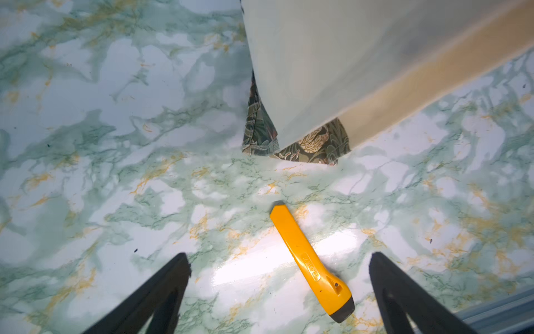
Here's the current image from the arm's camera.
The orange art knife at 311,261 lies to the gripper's right.
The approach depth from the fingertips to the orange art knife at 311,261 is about 0.087 meters.
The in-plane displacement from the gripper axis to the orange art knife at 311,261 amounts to 0.043 meters right and 0.122 meters down.
